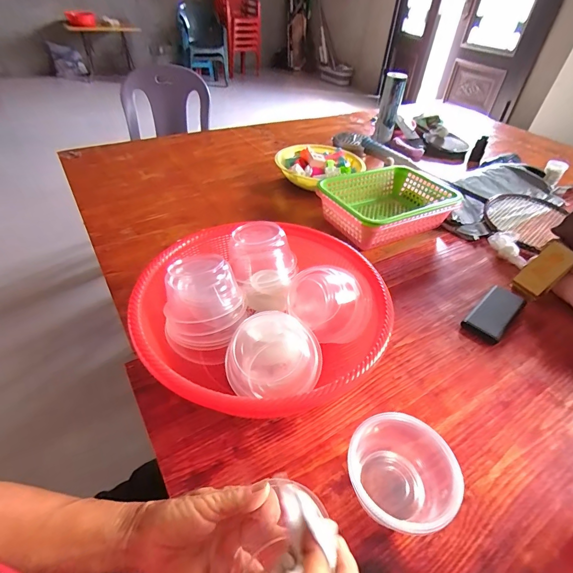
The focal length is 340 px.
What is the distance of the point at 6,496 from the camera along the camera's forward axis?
29.9 cm

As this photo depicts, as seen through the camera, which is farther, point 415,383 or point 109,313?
point 109,313

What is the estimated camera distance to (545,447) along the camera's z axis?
45.5 cm

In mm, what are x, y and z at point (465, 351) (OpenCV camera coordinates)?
(297, 108, 571)

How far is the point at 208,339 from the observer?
47.2cm

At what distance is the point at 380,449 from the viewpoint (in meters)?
0.43

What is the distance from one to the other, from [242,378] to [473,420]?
13.12 inches

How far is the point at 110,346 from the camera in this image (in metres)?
1.16

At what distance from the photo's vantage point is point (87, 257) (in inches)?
57.50

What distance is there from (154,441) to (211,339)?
144 mm

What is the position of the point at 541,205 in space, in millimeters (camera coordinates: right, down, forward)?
(706, -223, 951)

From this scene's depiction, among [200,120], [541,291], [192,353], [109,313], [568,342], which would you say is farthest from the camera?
[200,120]

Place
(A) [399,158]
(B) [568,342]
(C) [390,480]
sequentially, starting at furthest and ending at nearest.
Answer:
(A) [399,158], (B) [568,342], (C) [390,480]

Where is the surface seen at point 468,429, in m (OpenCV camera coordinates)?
(0.248, 0.195, 0.470)

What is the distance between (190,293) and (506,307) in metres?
0.57

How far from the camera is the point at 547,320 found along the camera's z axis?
2.047ft

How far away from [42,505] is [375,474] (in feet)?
1.12

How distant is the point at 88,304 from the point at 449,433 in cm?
127.9

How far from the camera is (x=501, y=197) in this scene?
3.008 ft

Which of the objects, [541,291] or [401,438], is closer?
[401,438]

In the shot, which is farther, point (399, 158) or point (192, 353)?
point (399, 158)

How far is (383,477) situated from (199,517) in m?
0.23

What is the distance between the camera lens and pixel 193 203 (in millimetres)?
883
